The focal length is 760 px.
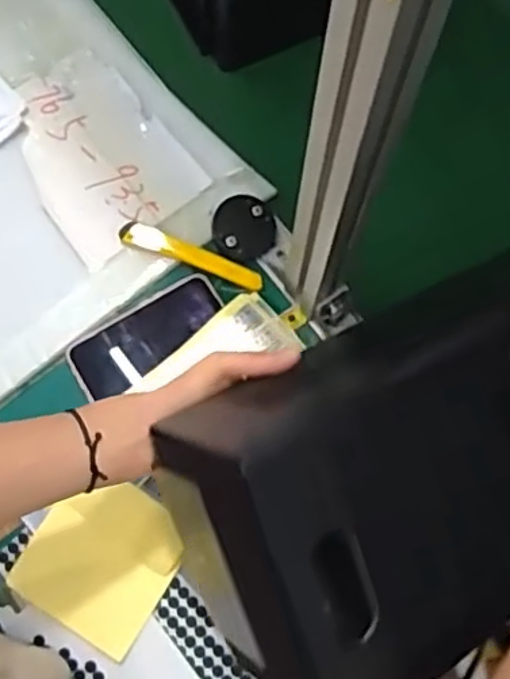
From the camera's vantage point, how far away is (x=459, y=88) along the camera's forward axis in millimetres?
876

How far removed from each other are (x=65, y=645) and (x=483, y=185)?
672mm

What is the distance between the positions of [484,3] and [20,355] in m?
0.605

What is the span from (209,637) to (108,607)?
3.43 inches

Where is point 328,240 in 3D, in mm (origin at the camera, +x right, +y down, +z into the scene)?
(52, -70, 545)

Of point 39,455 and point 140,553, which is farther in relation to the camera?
point 140,553

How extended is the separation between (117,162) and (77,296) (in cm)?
14.1

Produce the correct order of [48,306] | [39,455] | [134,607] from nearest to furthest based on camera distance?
[39,455]
[134,607]
[48,306]

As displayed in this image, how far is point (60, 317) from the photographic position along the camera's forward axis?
0.700 metres

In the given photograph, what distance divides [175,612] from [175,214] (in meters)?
0.363

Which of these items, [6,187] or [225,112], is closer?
[6,187]

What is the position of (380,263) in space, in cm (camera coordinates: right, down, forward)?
(15.6, -9.4, 95.0)

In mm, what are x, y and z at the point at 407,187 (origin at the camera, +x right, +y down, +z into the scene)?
(183, -182, 928)

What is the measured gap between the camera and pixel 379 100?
15.95 inches

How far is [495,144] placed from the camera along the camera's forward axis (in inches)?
34.97

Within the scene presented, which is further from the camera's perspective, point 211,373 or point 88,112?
point 88,112

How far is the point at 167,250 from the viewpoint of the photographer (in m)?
0.718

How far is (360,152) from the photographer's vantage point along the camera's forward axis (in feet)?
1.458

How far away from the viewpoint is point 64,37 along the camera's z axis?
0.786 metres

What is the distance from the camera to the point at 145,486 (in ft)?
2.026

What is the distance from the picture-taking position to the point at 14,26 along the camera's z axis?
0.799 m

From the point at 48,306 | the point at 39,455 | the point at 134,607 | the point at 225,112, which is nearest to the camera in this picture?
the point at 39,455

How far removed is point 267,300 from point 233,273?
41 mm
